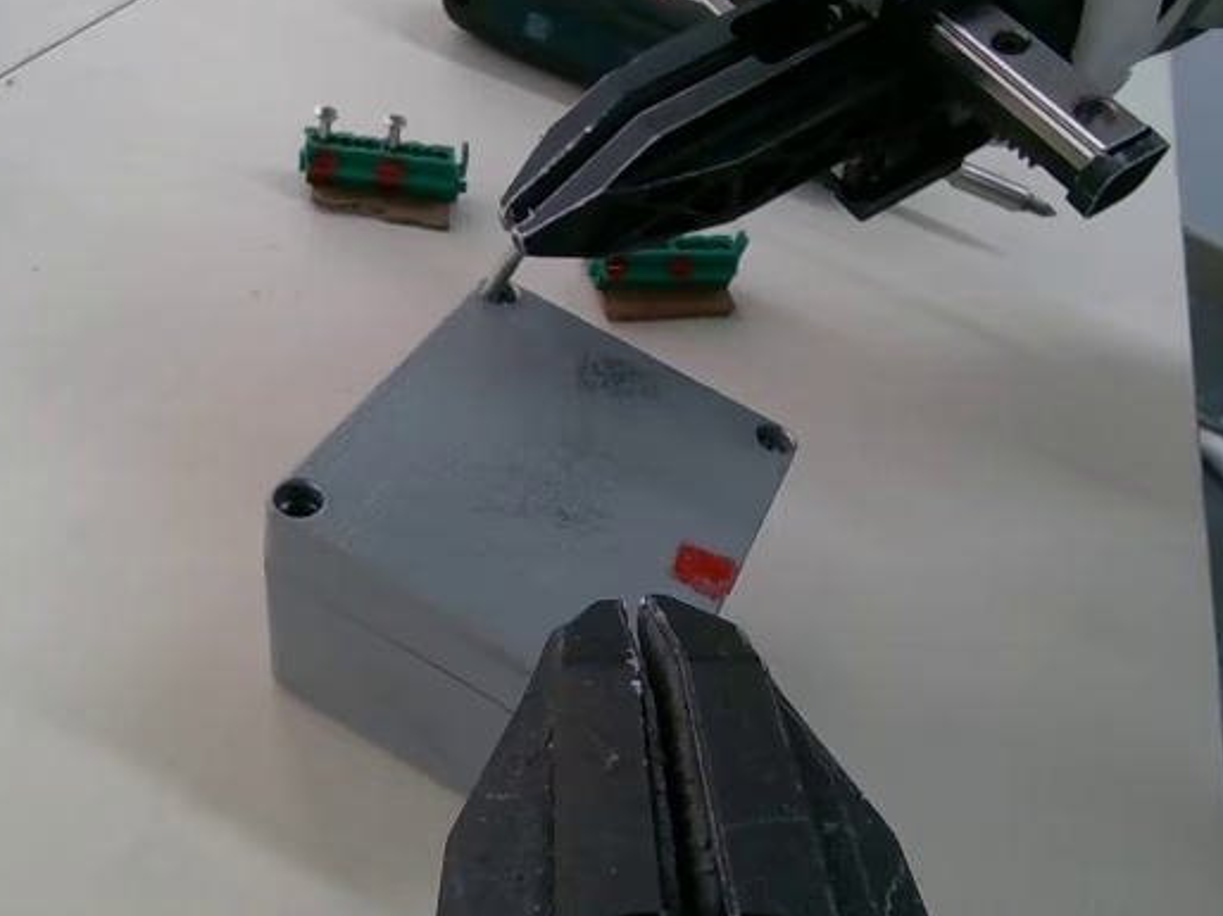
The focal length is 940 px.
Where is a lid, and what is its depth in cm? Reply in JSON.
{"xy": [543, 450], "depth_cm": 16.3}
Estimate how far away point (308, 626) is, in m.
0.161
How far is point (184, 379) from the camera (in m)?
0.221
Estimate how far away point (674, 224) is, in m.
0.173
